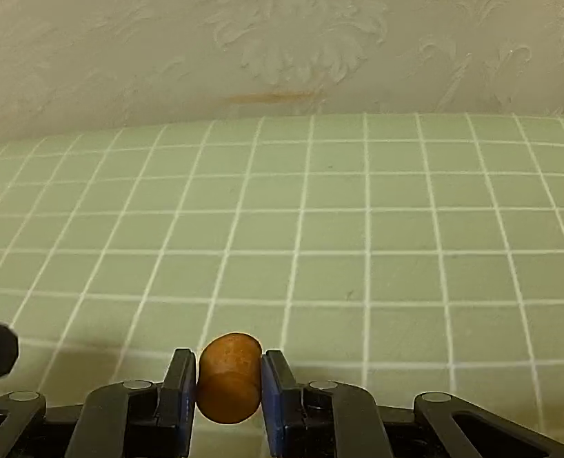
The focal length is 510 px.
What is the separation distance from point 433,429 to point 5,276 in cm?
28.3

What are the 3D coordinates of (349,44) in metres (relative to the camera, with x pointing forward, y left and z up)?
(0.362, -0.052, 0.135)

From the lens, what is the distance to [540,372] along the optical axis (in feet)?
0.652

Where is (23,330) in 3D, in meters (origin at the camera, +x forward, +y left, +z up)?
(0.250, 0.138, -0.055)

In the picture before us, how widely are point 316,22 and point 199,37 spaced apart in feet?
0.292

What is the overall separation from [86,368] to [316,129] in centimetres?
22.1

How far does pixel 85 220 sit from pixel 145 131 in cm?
10.1

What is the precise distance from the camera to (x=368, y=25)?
35.0 centimetres

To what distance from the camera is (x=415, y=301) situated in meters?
0.238

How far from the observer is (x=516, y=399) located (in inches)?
7.56

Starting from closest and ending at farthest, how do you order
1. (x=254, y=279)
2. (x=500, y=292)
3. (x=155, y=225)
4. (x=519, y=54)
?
(x=500, y=292) → (x=254, y=279) → (x=155, y=225) → (x=519, y=54)

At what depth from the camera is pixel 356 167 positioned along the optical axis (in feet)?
1.054

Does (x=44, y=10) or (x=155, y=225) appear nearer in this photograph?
(x=155, y=225)

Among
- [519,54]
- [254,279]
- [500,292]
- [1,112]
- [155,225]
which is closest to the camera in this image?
[500,292]

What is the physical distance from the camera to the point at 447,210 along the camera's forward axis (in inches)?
11.11

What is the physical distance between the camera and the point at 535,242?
256 millimetres

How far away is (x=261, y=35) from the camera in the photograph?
365 millimetres

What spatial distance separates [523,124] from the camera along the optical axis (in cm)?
33.9

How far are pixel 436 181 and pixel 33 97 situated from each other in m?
0.347

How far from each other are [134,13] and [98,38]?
0.039 m

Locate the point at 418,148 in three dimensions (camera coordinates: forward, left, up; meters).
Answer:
(0.328, -0.090, 0.052)

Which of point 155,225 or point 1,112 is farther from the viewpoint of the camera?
point 1,112

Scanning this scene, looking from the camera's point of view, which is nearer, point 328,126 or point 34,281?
point 34,281
